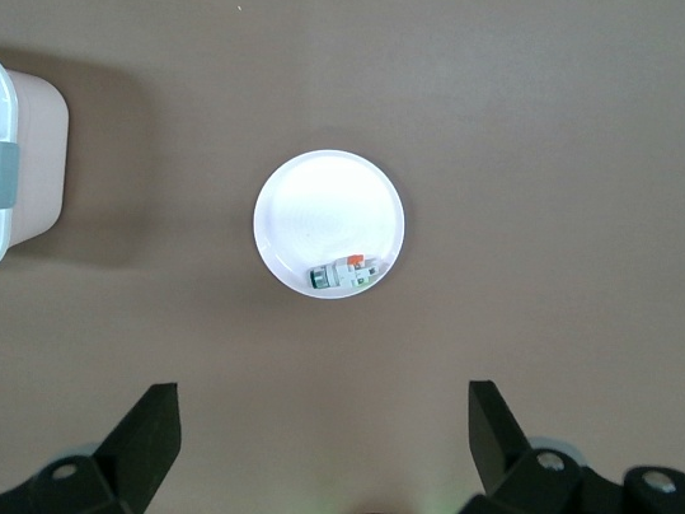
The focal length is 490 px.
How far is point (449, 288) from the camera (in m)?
0.630
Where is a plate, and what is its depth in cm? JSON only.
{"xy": [325, 208], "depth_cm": 61.2}
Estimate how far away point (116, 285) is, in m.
0.637
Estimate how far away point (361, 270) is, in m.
0.596
